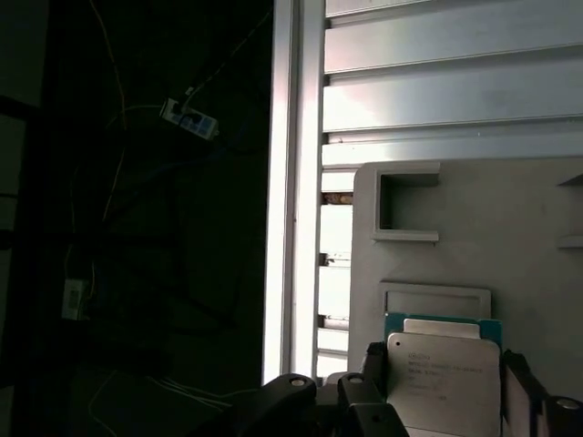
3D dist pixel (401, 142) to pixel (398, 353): 4 in.
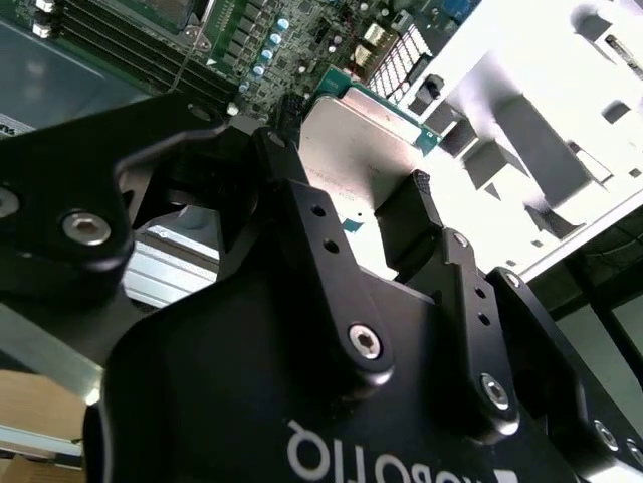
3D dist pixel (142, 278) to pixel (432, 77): 19 in.
